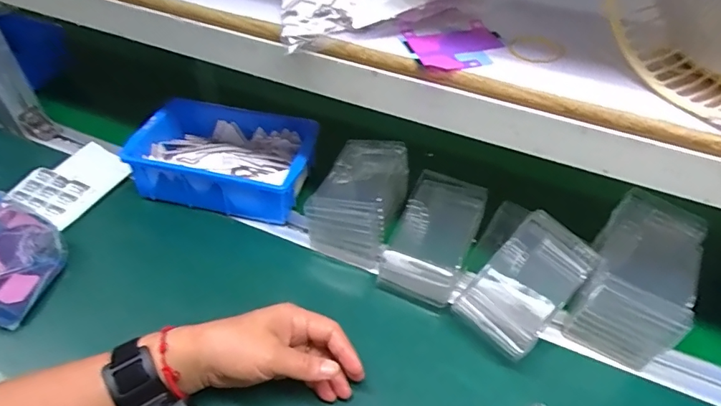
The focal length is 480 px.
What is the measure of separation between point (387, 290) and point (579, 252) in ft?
0.612

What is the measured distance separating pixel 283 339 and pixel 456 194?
24.1cm

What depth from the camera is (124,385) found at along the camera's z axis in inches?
14.08

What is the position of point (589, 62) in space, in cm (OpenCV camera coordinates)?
(23.3, -14.3, 49.4)

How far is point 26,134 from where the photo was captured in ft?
2.057

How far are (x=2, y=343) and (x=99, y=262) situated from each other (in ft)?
0.369

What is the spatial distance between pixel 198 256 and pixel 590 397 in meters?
0.420

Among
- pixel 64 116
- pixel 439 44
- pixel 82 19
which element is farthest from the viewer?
pixel 64 116

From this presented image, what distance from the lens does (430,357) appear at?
44.5cm

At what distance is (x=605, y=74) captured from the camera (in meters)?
0.489

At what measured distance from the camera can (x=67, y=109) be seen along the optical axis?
67.1 centimetres

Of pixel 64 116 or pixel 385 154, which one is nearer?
pixel 385 154

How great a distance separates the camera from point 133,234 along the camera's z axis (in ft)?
1.772

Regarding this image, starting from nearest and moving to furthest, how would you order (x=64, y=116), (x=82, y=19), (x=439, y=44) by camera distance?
(x=439, y=44) < (x=82, y=19) < (x=64, y=116)

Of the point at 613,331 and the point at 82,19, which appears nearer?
the point at 613,331

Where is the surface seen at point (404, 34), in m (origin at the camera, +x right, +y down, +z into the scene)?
(0.037, -0.140, 0.405)

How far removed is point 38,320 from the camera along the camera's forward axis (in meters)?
0.479

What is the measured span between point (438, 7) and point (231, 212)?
0.308 meters

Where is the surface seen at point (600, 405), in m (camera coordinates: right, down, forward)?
(0.213, 0.180, 0.430)

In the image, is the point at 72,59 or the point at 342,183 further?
the point at 72,59

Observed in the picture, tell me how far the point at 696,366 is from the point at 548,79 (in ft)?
0.968

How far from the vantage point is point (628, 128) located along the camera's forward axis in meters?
0.339

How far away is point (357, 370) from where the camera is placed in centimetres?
40.1
